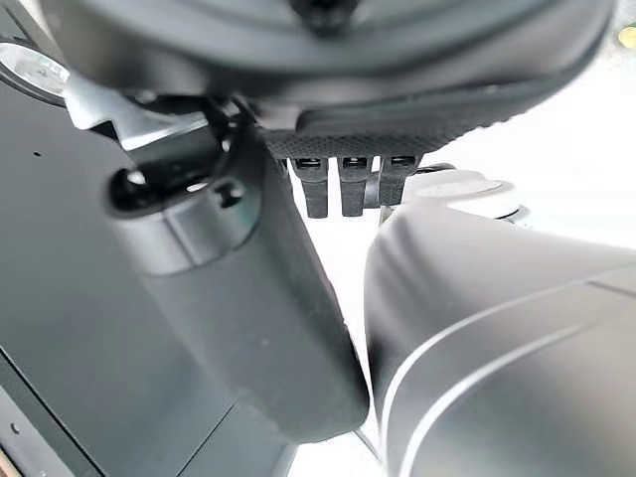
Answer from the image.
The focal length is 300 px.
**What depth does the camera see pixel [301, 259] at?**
In camera coordinates, pixel [301, 259] has a depth of 7.5 centimetres.

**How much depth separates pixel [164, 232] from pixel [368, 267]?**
How much farther pixel [368, 267] is than pixel [164, 232] from the camera: 6.7 centimetres.

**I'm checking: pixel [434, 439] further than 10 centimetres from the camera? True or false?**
false

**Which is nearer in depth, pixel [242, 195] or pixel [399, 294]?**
Between pixel [399, 294] and pixel [242, 195], the nearer to the camera turns out to be pixel [242, 195].

